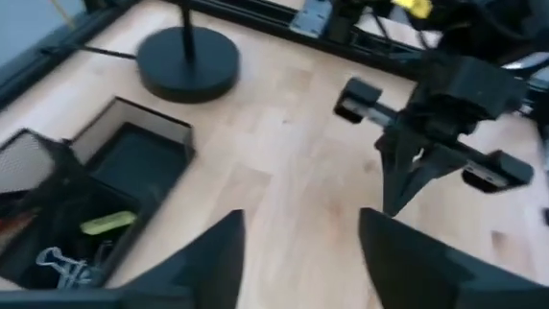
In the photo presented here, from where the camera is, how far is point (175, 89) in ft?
1.389

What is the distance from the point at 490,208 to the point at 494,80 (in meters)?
0.234

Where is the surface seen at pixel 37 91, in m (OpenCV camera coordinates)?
(-0.320, -0.085, 0.415)

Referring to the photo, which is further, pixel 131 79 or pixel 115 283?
pixel 131 79

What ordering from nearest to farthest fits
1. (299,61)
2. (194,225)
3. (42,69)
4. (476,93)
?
(476,93), (194,225), (42,69), (299,61)

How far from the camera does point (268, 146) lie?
41.5 centimetres

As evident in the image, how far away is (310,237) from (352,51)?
0.346 m

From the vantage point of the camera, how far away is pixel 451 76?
0.837 feet

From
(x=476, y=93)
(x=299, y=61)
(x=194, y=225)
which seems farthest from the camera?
(x=299, y=61)

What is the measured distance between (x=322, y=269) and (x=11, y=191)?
0.297 metres

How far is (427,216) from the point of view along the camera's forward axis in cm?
38.3

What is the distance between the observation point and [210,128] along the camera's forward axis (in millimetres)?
420

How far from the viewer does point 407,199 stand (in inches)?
11.16

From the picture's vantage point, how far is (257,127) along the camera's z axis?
17.03 inches

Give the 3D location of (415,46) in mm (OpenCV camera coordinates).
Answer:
(269, -206, 600)

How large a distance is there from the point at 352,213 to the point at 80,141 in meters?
0.315

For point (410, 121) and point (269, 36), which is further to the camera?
point (269, 36)

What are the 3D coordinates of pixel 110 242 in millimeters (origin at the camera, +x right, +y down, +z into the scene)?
(-159, 85, 296)

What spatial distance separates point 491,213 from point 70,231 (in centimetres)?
48.6

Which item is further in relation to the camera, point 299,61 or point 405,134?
point 299,61

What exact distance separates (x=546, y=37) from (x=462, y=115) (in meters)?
0.077

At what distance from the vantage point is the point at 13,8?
6.351ft

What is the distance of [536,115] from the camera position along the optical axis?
0.518 metres
